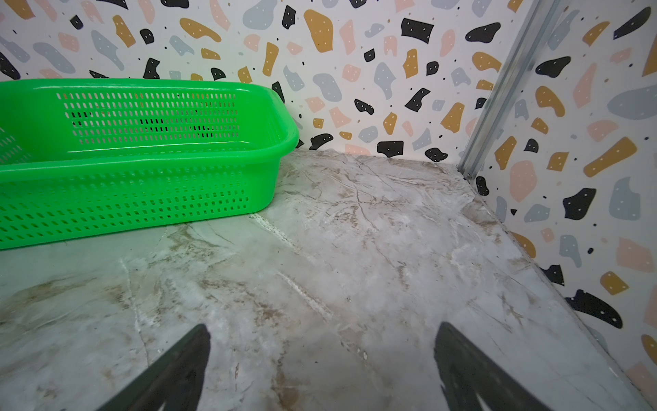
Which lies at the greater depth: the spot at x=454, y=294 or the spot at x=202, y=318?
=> the spot at x=454, y=294
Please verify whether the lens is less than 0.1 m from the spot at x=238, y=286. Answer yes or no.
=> no
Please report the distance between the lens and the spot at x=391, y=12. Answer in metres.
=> approximately 0.364 m
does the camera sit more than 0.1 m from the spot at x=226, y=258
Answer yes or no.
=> yes
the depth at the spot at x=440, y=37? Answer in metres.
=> approximately 0.379 m
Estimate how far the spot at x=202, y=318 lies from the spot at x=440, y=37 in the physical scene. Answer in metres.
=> approximately 0.493 m
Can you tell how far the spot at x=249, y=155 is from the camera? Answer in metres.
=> approximately 0.235 m
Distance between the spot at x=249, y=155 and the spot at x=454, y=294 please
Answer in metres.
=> approximately 0.246 m
